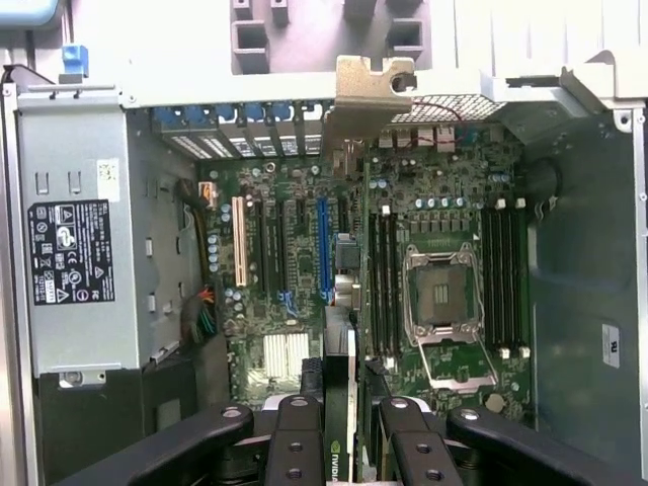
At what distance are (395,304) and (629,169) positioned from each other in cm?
21.7

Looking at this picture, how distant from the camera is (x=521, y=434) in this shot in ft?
0.294

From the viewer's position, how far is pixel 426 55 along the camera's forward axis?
1.353 ft

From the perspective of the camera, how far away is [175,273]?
0.327 m

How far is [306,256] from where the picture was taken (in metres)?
0.397

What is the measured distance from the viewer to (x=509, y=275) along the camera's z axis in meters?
0.401

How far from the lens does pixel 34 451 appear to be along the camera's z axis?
24.7 centimetres

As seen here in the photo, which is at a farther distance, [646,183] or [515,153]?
[515,153]

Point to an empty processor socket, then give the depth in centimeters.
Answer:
(442,299), 40.0 centimeters

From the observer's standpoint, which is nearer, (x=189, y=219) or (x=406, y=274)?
(x=189, y=219)

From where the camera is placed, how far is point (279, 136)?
0.318m

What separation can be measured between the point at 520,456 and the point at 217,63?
43.1 centimetres

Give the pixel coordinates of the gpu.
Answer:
(369, 91)

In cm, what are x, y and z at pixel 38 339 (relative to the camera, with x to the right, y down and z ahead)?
(-17.9, 5.8, 24.8)

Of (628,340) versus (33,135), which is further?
(628,340)

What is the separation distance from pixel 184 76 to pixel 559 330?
367 millimetres

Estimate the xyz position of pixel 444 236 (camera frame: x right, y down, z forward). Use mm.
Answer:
(122, -11, 400)

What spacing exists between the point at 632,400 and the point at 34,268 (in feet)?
1.311

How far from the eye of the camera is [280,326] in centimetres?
39.7
